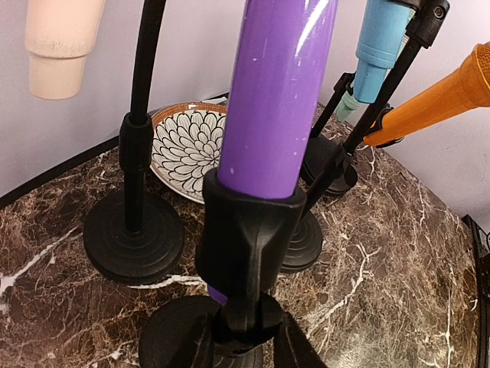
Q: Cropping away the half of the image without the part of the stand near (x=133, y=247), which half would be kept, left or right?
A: Left
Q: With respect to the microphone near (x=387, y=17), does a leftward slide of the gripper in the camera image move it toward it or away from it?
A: Away from it
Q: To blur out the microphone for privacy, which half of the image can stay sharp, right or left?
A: Left
